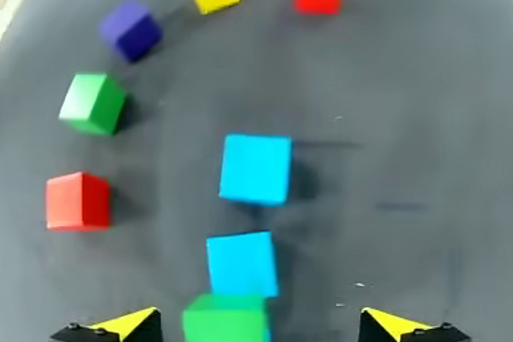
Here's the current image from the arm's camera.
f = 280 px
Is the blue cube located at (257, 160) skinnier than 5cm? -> Yes.
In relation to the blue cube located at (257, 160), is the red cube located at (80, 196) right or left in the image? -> left
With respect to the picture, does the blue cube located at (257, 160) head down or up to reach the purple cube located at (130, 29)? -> up
